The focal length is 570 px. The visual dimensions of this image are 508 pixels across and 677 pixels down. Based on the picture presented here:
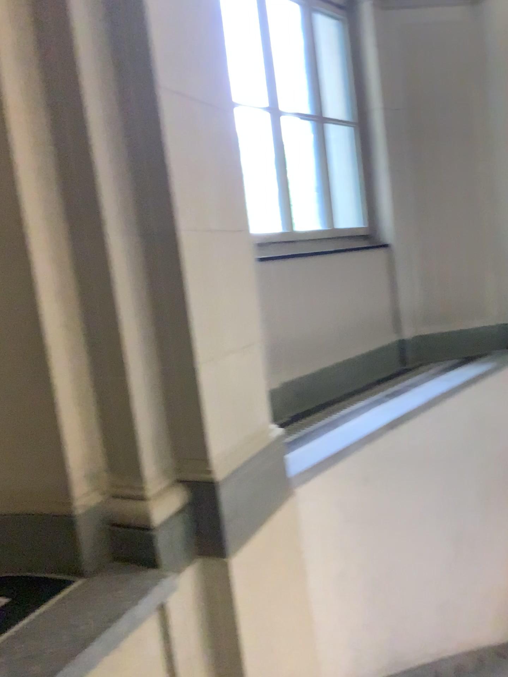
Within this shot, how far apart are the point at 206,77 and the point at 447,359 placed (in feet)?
11.3

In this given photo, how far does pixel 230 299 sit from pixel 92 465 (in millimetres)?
871

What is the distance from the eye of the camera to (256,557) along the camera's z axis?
240 cm

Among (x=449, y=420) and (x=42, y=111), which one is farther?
(x=449, y=420)

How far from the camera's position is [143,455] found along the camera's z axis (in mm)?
2127

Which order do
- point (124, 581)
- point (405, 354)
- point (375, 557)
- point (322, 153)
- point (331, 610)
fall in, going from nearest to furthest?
point (124, 581), point (331, 610), point (375, 557), point (322, 153), point (405, 354)

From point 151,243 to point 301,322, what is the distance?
2.10 meters

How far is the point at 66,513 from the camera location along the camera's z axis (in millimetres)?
2033

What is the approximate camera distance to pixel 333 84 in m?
4.61

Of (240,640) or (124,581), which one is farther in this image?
(240,640)

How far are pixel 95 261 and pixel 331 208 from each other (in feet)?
9.44

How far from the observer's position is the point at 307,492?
2.89 m

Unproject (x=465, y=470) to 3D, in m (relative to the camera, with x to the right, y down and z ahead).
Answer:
(1.65, 1.05, 4.43)

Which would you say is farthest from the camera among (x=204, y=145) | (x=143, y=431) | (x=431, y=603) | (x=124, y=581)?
(x=431, y=603)

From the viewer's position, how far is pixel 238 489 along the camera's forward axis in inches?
90.7

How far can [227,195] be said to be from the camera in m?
2.44

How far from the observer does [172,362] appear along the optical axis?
7.17ft

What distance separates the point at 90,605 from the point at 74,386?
75cm

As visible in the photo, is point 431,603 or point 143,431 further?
point 431,603

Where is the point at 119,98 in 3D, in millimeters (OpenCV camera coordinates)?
(-502, -882, 2092)

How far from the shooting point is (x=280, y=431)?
115 inches

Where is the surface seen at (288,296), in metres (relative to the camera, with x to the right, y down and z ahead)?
(0.23, -0.28, 3.98)

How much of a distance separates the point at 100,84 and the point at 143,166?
324 millimetres
